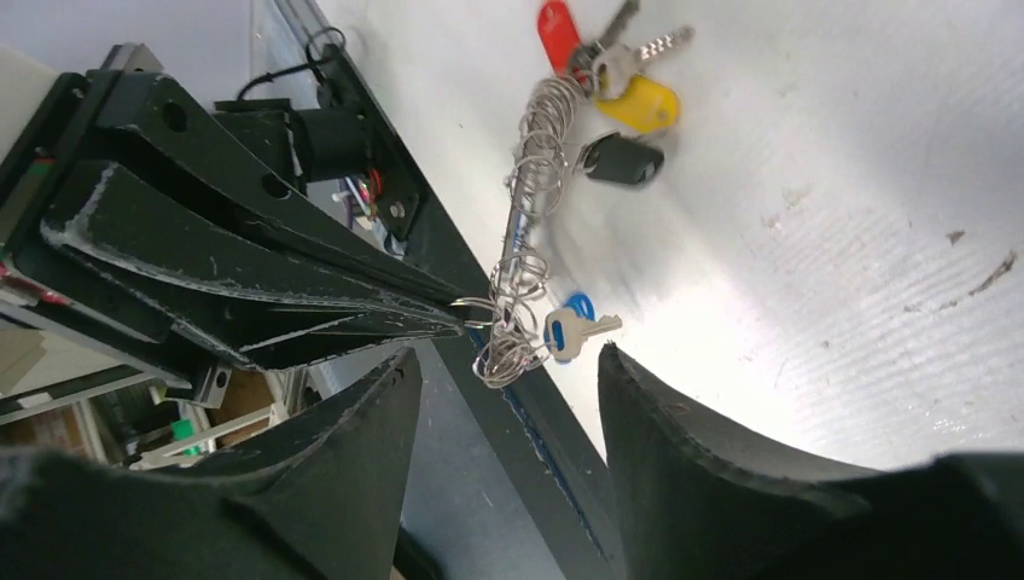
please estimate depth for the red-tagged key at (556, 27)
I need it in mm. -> 272
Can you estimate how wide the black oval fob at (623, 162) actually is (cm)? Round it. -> 2
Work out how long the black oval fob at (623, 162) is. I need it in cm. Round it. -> 4
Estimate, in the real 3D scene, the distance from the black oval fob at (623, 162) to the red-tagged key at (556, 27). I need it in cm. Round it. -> 9
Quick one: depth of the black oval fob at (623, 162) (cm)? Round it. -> 25
